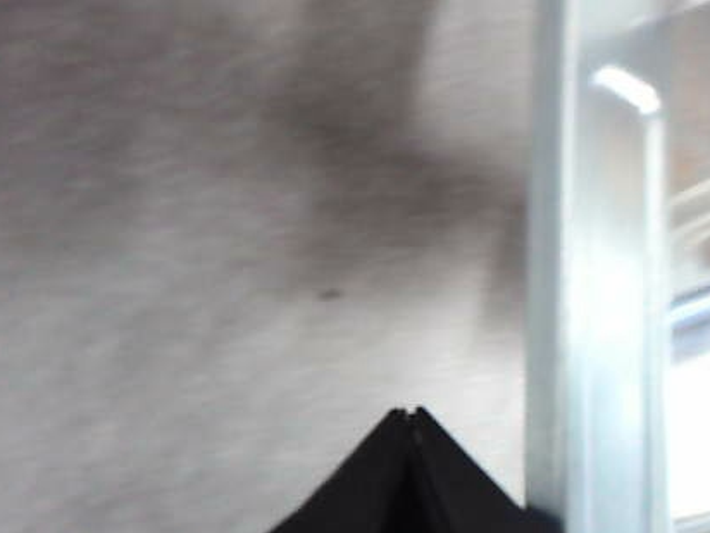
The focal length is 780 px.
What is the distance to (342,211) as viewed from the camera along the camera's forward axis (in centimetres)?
17.9

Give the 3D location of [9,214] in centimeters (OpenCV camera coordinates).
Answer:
(-5.7, -0.9, 13.5)

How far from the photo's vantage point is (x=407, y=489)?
0.109 meters

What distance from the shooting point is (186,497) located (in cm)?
17.1

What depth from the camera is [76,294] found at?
14.5cm

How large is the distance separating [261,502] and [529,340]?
0.097 metres

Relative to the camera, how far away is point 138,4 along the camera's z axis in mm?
140

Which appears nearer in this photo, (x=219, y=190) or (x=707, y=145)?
(x=219, y=190)

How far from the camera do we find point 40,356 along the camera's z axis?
14.4cm

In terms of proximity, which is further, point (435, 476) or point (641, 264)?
point (641, 264)

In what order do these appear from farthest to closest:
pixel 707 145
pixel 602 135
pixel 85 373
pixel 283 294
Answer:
pixel 707 145 > pixel 283 294 > pixel 85 373 > pixel 602 135

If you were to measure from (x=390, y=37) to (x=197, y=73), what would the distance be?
0.048 meters

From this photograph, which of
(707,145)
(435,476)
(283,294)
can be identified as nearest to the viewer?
(435,476)

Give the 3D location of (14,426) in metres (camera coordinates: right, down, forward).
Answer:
(-0.060, 0.029, 0.144)

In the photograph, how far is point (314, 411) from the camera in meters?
0.188

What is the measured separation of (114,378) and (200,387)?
1.9 centimetres

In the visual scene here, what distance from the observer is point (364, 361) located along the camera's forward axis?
0.195 meters

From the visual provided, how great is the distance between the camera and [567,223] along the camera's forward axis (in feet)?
0.363

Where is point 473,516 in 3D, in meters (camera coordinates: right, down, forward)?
(0.014, 0.029, 0.091)

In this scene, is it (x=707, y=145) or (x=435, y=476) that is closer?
(x=435, y=476)

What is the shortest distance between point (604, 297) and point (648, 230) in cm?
2.4

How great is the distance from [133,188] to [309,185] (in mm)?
39

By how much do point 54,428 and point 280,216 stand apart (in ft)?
0.197
